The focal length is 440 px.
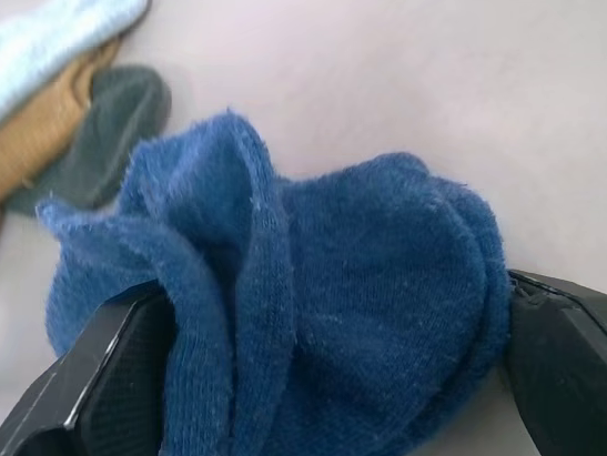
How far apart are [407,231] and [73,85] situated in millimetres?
187

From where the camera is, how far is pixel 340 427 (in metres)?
0.082

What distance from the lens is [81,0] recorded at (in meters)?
0.252

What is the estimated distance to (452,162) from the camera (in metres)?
0.124

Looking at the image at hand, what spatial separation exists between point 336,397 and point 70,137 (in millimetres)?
171

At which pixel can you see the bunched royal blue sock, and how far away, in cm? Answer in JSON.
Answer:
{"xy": [317, 310], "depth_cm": 9.2}

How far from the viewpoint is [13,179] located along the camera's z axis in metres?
0.196

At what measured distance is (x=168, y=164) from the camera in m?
0.105

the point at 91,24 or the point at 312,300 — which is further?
the point at 91,24

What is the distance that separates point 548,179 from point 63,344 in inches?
4.97

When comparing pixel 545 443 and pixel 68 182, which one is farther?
pixel 68 182

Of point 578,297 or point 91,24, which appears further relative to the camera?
point 91,24

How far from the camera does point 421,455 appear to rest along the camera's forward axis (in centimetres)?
8.8

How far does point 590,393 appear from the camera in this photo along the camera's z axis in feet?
0.207

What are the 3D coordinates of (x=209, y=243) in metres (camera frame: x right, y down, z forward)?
(-0.020, 0.003, 0.091)

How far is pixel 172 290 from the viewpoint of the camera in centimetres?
7.6

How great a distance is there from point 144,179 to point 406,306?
68 millimetres

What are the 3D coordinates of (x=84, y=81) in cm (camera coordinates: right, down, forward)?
(-10.3, -6.9, 20.7)
